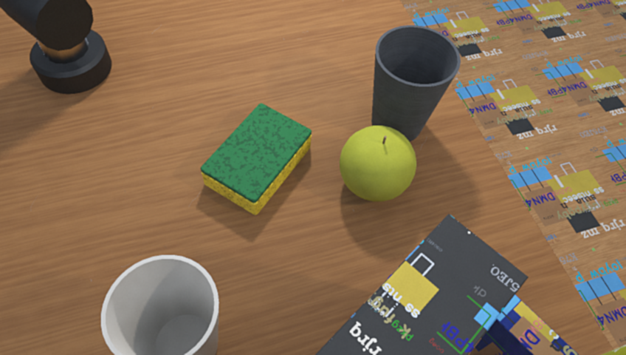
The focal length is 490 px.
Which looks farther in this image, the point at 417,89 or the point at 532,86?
the point at 532,86

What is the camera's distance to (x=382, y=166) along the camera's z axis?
46.7 cm

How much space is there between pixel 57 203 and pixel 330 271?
0.935 ft

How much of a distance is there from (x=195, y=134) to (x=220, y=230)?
124mm

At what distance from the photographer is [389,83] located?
48.1 cm

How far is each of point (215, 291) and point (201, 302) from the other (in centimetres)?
6.9

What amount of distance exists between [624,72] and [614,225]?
69.5cm

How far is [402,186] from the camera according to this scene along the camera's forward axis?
483 mm

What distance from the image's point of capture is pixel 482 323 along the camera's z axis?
283 mm

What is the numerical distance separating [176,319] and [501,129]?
149.1 cm

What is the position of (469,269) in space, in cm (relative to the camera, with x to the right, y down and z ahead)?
(9.5, 5.6, 30.0)

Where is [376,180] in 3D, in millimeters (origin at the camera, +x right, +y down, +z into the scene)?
(60, 2, 470)

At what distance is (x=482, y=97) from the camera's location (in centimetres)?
176.0

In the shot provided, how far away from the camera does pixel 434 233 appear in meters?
0.31

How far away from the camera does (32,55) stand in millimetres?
560

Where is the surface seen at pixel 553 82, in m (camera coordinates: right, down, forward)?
(0.886, -0.350, 1.819)

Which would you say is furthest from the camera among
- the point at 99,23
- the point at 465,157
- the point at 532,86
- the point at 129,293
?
the point at 532,86

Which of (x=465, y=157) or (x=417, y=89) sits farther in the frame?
(x=465, y=157)

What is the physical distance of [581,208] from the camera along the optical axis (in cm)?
153.8

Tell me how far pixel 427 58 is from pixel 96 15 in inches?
17.08

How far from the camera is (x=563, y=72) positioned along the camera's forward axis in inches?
72.74

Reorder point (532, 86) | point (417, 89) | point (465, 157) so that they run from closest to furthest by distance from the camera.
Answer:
1. point (417, 89)
2. point (465, 157)
3. point (532, 86)

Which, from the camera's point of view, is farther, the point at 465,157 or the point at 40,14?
the point at 465,157
